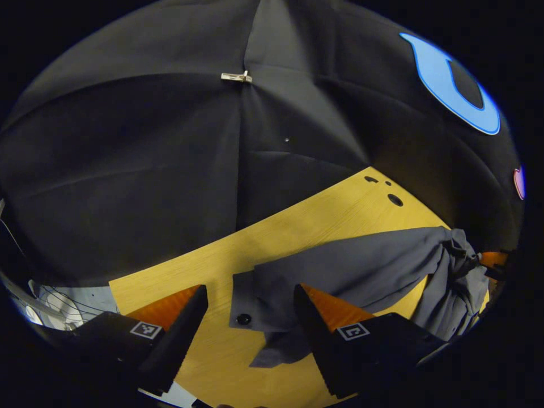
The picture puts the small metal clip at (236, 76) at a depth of sixteen inches.
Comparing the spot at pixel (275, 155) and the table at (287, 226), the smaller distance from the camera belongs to the table at (287, 226).
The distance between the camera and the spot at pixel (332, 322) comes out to three inches.
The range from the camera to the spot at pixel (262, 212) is twenty-six inches.
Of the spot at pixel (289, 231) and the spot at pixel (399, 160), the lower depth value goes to the spot at pixel (289, 231).
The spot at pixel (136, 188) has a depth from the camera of seventeen inches.
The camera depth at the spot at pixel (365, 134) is nineteen inches.
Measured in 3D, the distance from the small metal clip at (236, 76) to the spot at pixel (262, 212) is twenty-one inches.
